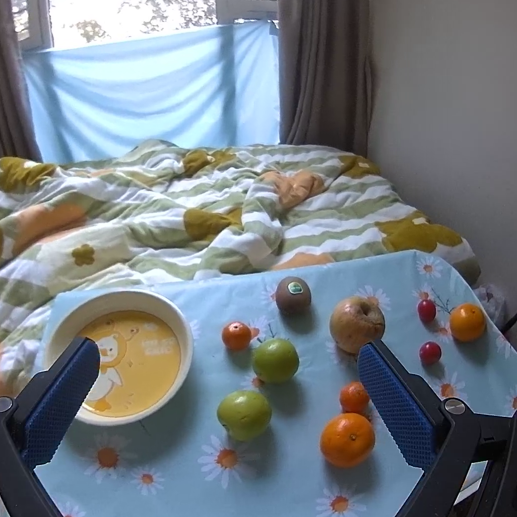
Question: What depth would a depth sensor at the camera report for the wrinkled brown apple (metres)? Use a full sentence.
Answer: Seen from the camera, the wrinkled brown apple lies at a depth of 0.329 m.

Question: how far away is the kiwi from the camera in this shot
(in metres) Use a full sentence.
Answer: The camera is separated from the kiwi by 0.401 m.

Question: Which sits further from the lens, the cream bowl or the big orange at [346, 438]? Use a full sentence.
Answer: Measured from the camera, the farther of the big orange at [346, 438] and the cream bowl is the cream bowl.

